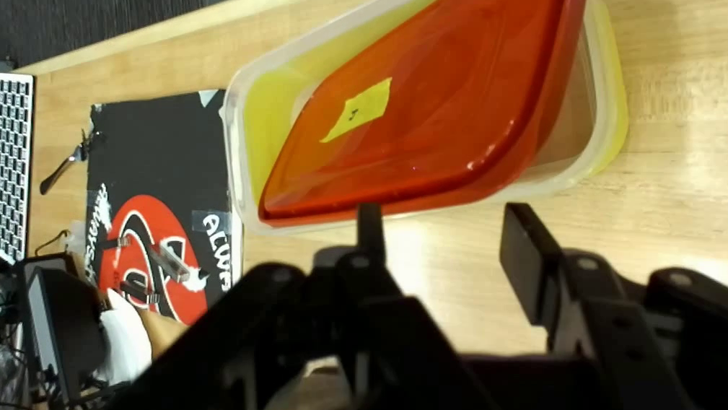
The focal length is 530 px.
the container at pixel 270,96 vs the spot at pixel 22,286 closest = container at pixel 270,96
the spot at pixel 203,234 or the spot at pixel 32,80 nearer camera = spot at pixel 203,234
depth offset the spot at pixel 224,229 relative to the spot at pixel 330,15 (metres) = 0.076
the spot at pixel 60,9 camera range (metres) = 2.960
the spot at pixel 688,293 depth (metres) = 0.117
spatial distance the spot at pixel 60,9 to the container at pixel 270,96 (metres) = 3.270
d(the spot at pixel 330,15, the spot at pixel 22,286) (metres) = 0.528
